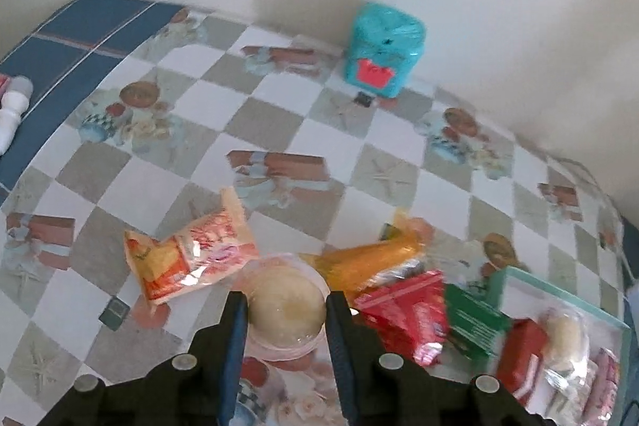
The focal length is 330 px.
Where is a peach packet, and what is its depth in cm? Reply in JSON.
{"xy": [191, 257], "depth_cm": 22.0}
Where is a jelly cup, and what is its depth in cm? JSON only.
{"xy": [284, 311], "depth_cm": 11.4}
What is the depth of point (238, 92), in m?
0.338
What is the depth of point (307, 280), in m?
0.123
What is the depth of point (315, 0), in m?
0.354
